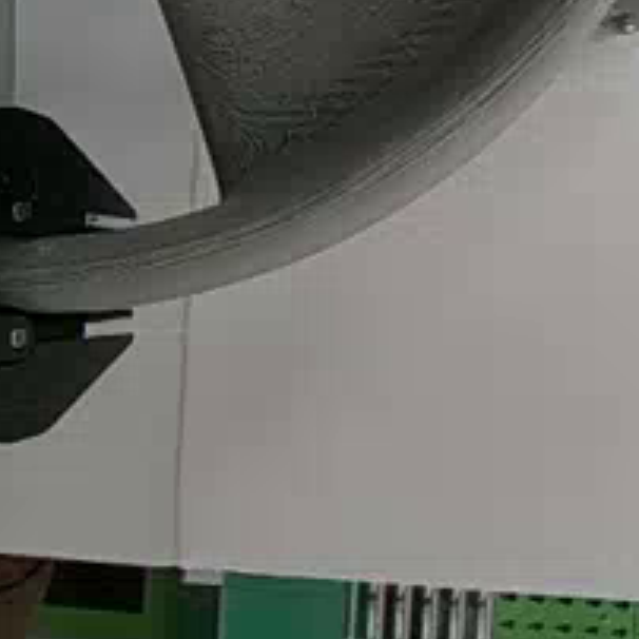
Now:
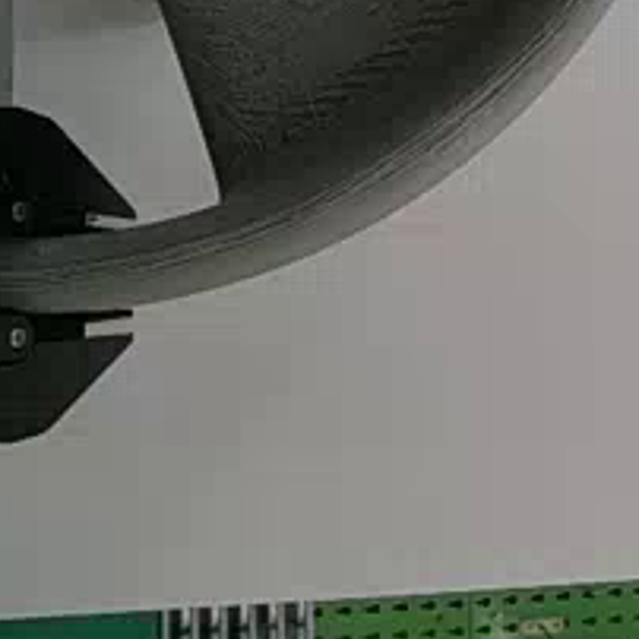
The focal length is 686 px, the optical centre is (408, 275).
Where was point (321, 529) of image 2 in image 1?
out of view
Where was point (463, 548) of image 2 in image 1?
out of view
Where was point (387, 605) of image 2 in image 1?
[551, 598]
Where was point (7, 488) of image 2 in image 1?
[442, 474]
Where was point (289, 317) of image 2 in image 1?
out of view
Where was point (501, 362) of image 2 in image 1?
out of view
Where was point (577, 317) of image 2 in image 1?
out of view
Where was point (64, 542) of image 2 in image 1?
[489, 527]
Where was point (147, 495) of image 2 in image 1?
[565, 491]
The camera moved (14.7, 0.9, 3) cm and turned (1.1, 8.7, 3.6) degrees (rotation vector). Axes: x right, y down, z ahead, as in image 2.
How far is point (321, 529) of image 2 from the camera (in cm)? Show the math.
Match in image 1: out of view, so can't triangulate
Estimated depth ≈ 31.0 cm
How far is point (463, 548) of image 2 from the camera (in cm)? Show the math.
Match in image 1: out of view, so can't triangulate
Estimated depth ≈ 31.7 cm
